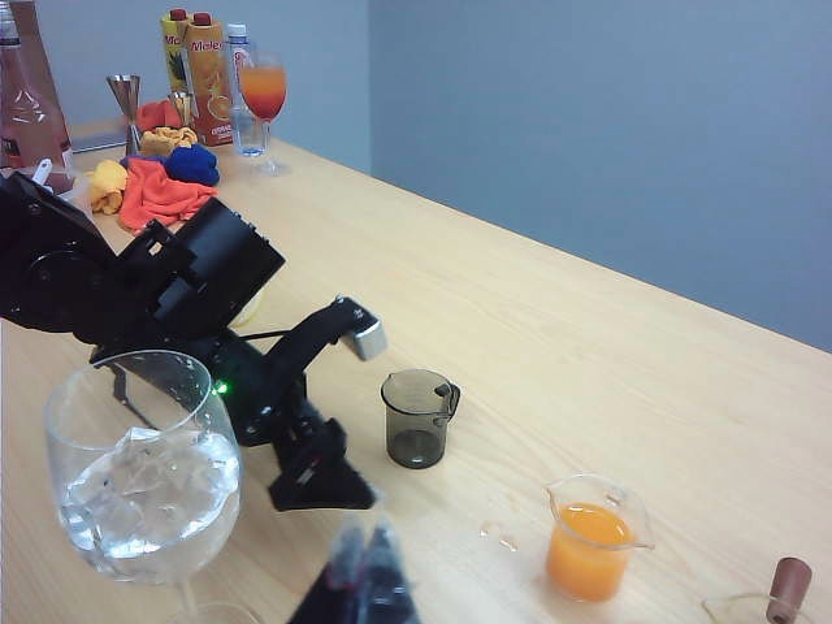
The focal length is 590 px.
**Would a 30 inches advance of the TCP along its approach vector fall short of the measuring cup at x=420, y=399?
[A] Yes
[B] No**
B

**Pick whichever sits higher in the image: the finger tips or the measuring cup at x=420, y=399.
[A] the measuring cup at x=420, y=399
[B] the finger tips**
A

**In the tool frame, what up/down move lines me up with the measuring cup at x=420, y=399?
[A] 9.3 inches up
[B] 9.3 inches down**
B

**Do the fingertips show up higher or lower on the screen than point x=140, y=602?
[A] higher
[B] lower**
A

